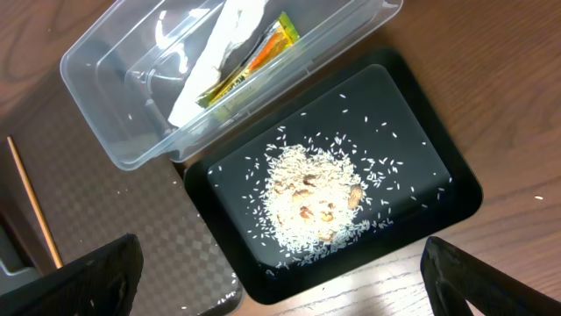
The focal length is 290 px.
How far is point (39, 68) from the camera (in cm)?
40.7
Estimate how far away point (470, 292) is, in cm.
7.2
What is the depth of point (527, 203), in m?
0.28
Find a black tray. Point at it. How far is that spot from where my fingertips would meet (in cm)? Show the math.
Where the fingertips would meet: pixel (277, 261), depth ≈ 9.5 cm
Black tray: pixel (374, 90), depth ≈ 30.6 cm
Forward = object depth − fingertip depth = 30.6 − 9.5 = 21.1 cm
Right of the fingertips ≈ 10.4 cm
Down from the fingertips ≈ -10.6 cm
Straight-line distance = √(forward² + right² + down²) = √(21.1² + 10.4² + (-10.6)²) = 25.8 cm
